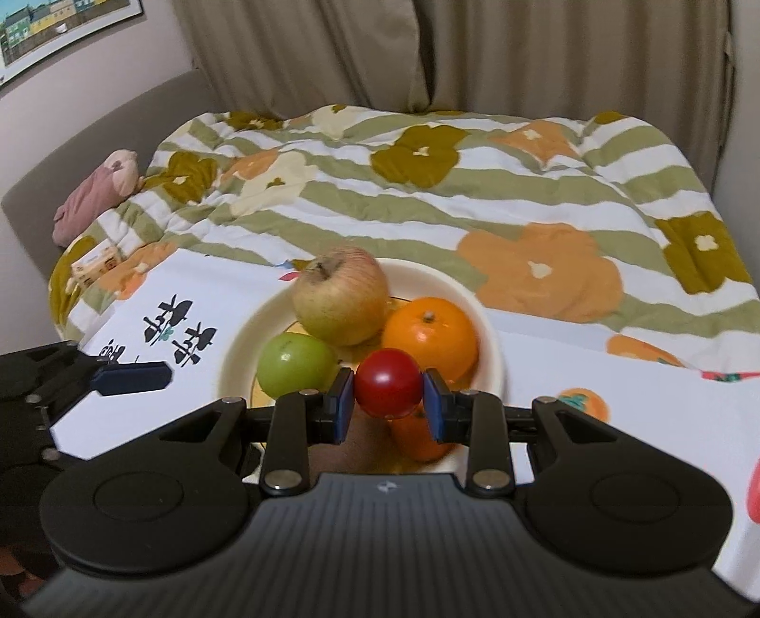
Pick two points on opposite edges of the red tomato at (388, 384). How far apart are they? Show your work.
Real size: about 2.7 cm
Edges: (388, 348), (388, 418)
Size in the image = 418 - 348 = 70 px
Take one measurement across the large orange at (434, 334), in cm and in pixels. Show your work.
Real size: about 6.1 cm
Edges: (395, 311), (477, 359)
Size in the image = sqrt((477 - 395)^2 + (359 - 311)^2) = 95 px
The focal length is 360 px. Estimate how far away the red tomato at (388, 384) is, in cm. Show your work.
Distance = focal length * real size / size in the image = 360 * 2.7 / 70 = 13.9 cm
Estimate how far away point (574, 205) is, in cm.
58.9
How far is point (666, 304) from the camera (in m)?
0.422
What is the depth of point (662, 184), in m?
0.598
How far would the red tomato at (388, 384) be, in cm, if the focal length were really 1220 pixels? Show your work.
Distance = focal length * real size / size in the image = 1220 * 2.7 / 70 = 47.1 cm
